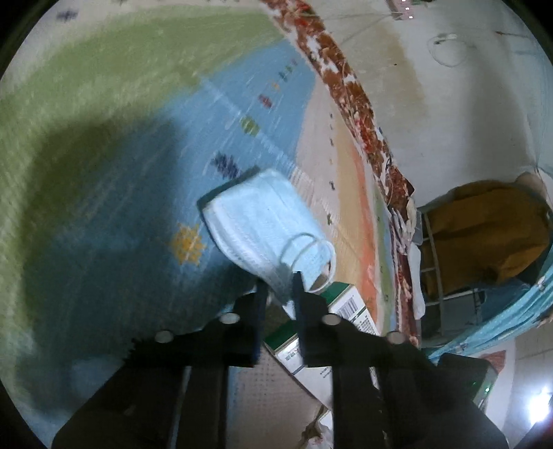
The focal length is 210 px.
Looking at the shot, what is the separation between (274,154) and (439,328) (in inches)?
45.06

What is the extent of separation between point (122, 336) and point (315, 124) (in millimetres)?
336

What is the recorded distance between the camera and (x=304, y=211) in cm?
14.5

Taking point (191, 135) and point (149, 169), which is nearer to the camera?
point (149, 169)

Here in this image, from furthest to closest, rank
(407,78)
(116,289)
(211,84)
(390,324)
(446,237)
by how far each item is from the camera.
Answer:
(446,237), (407,78), (390,324), (211,84), (116,289)

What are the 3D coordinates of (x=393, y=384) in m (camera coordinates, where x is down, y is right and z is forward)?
(0.048, 0.035, 0.045)

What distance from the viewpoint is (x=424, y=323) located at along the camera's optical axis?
833mm

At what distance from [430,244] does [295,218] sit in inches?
49.50

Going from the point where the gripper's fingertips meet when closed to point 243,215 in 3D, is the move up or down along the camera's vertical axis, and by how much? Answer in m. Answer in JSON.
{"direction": "up", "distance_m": 0.042}

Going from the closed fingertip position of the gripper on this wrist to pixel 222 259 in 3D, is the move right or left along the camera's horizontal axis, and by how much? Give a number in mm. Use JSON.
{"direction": "left", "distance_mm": 32}

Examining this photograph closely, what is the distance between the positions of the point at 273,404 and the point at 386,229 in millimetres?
698

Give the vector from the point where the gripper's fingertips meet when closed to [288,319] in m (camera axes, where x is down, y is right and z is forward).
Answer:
(0.032, 0.007, 0.015)

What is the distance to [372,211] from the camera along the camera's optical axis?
52.2 centimetres

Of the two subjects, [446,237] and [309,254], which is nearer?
[309,254]

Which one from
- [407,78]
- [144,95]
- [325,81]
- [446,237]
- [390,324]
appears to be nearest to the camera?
[144,95]

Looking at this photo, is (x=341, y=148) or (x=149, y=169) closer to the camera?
(x=149, y=169)

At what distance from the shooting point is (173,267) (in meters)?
0.090

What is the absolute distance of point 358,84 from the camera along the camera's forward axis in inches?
26.88

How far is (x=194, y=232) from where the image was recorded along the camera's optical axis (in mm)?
103

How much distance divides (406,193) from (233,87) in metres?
1.128

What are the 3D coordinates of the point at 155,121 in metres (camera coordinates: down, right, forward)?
(-0.060, -0.069, 0.092)

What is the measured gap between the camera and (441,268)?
0.917 meters

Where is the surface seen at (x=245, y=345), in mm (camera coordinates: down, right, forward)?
(41, -12, 66)

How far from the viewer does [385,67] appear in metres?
0.615

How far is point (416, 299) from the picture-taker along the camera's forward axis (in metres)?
0.814

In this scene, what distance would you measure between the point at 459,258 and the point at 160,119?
133.0cm

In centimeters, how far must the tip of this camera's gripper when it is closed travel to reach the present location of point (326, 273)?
9.1
